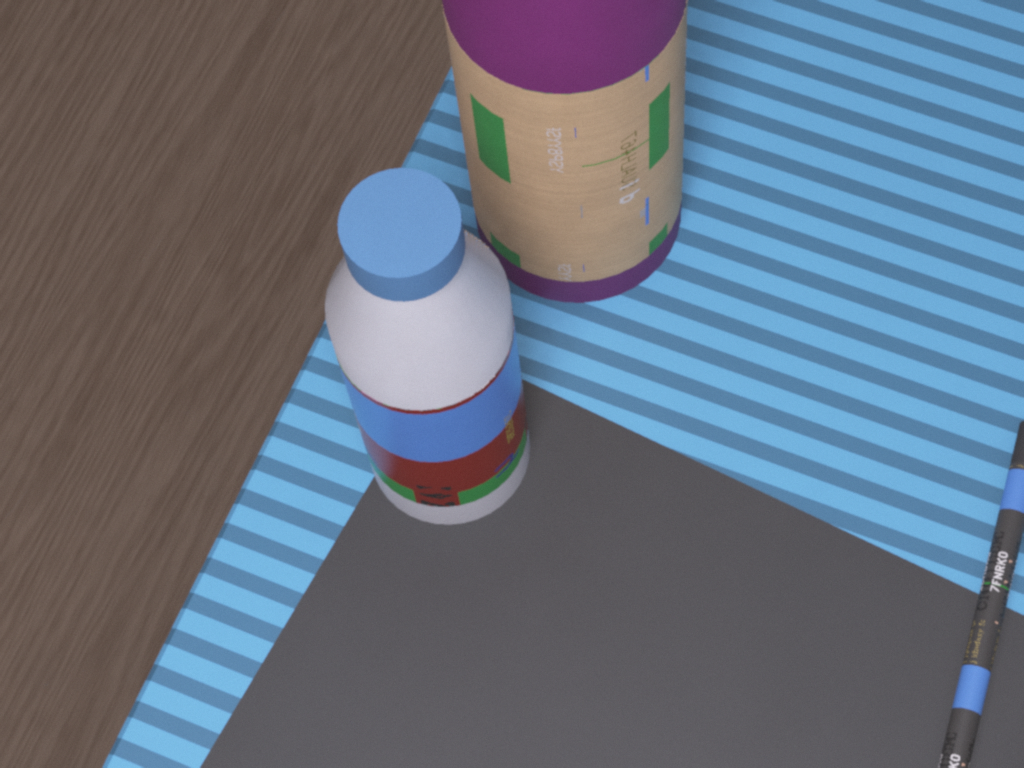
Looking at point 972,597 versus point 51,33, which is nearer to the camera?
point 972,597

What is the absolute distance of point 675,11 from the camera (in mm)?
554

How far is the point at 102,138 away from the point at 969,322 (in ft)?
4.034

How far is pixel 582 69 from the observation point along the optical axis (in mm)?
549

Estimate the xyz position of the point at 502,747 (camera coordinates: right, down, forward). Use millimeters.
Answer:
(-3, 104, 615)

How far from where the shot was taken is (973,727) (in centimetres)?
60.2

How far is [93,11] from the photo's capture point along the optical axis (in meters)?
1.830

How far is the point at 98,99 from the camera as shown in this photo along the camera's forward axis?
1794mm

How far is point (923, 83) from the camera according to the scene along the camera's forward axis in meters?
0.696

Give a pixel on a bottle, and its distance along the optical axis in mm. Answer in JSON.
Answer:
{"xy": [427, 350], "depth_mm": 542}

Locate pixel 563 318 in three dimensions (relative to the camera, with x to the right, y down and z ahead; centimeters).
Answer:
(1.6, -2.0, 66.9)

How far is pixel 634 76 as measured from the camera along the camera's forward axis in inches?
22.07

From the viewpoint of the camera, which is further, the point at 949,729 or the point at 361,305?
the point at 949,729

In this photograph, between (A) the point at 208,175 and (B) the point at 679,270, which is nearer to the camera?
(B) the point at 679,270

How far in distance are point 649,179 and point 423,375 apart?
0.108m

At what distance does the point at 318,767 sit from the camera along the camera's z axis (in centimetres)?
61.6

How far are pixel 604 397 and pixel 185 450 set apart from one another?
1.043 meters

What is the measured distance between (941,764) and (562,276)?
0.597 feet
